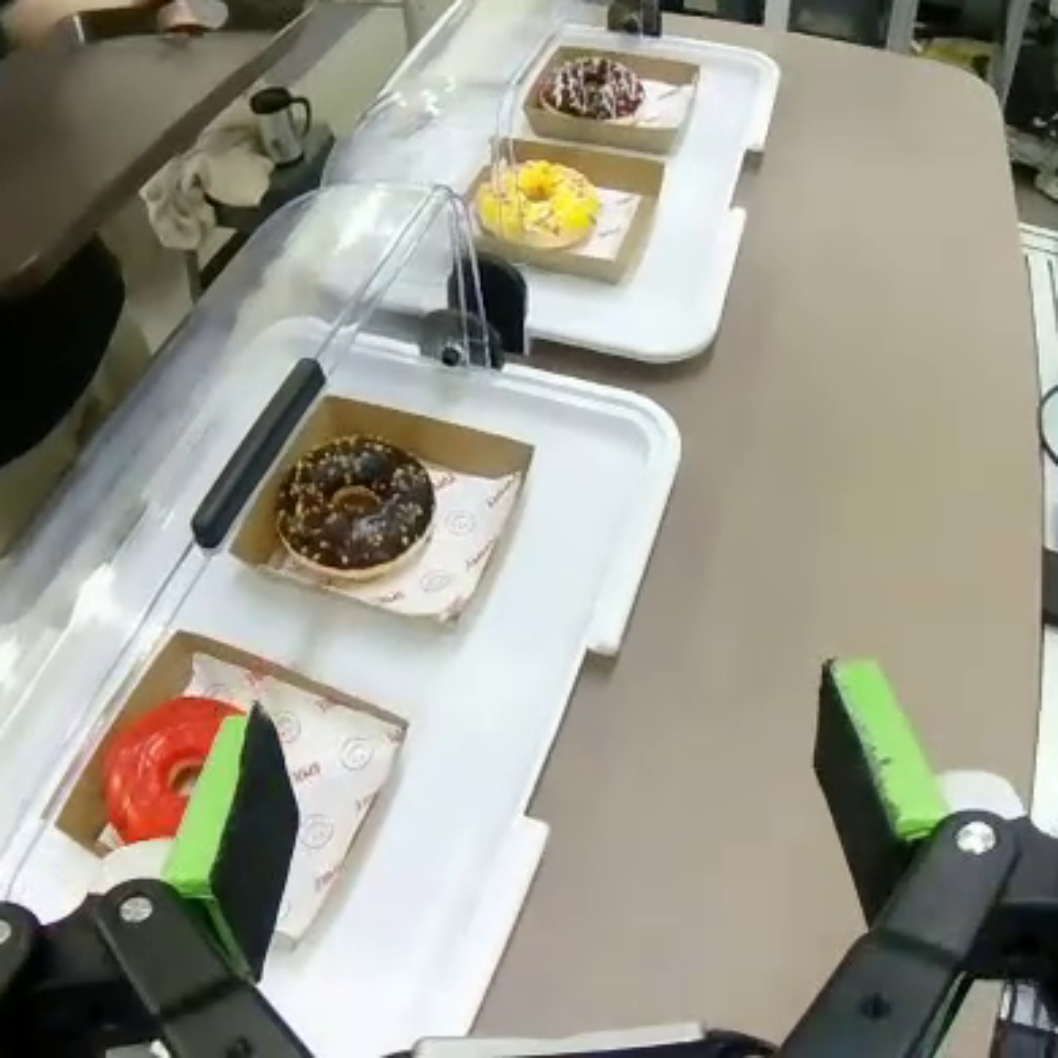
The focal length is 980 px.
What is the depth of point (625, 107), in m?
0.869
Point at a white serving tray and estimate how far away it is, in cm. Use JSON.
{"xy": [394, 964], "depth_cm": 40.7}
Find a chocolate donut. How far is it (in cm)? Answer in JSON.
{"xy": [359, 500], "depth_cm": 56.6}
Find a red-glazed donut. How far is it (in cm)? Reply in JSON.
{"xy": [153, 760], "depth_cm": 45.0}
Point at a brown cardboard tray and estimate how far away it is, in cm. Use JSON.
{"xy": [630, 174], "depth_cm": 79.9}
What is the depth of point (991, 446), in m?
0.632
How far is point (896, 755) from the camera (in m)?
0.101
